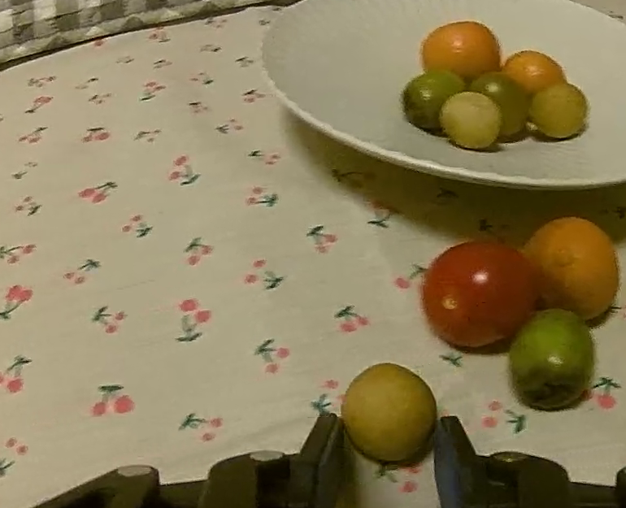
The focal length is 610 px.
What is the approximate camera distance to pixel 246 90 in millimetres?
315

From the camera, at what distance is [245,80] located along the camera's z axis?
1.061ft

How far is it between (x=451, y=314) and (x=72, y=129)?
0.222 meters

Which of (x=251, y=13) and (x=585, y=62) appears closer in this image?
(x=585, y=62)

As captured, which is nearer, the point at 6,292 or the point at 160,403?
the point at 160,403

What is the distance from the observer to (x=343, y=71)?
287mm

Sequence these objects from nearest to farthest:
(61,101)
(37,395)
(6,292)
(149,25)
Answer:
(37,395) < (6,292) < (61,101) < (149,25)

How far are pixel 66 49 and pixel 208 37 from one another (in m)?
0.096

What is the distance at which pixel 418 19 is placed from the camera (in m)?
0.329

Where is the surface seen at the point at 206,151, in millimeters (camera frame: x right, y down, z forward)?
(-48, -46, 269)

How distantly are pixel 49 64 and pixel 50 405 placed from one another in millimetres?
251

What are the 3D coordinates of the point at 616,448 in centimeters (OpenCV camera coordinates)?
(9.2, 6.0, 16.3)

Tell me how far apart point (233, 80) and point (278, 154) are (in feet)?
0.258

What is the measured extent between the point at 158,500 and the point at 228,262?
13.5 centimetres

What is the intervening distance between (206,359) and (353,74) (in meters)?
0.164

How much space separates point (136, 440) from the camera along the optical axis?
6.89 inches

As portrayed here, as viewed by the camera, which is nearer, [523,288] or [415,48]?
[523,288]

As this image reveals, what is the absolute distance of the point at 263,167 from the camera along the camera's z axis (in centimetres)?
26.3

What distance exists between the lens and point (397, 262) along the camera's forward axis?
22.2cm

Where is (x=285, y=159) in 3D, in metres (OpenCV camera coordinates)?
(-0.012, -0.042, 0.267)

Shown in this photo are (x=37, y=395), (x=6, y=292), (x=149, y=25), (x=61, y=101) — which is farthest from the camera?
(x=149, y=25)

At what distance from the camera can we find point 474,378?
0.607 ft

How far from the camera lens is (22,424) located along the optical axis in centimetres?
17.9
